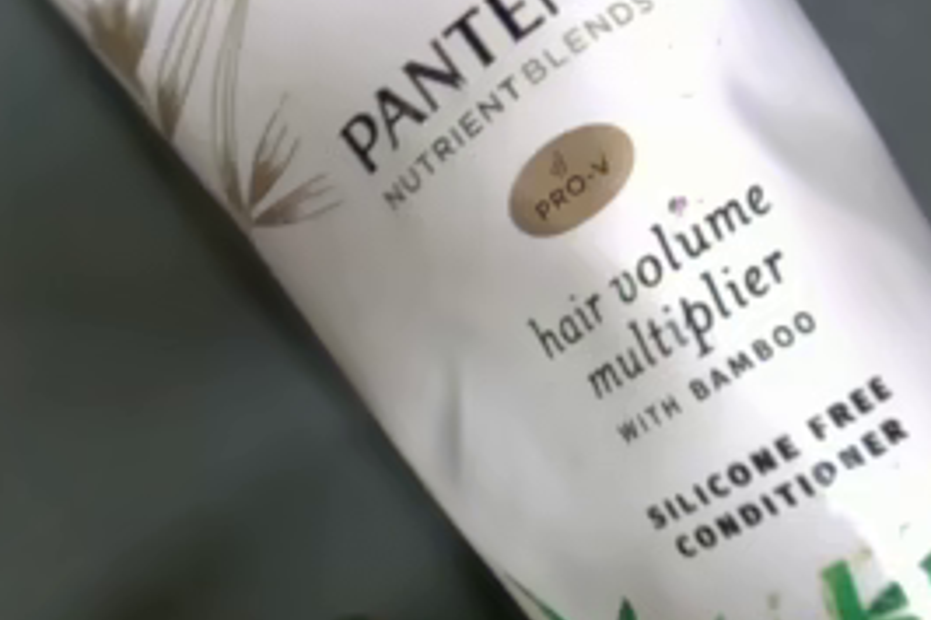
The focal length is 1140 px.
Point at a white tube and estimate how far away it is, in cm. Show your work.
Position in the image: (456, 36)
Edge pixels: (496, 565), (925, 222)
Span in the image = √((925 - 496)² + (565 - 222)²) = 549 px
Real span ≈ 5.6 cm
Depth = focal length · real span / span in the image = 1140 · 5.6 / 549 = 11.6 cm
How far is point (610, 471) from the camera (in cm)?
11.7
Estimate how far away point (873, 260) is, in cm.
10.8
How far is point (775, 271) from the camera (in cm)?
10.7
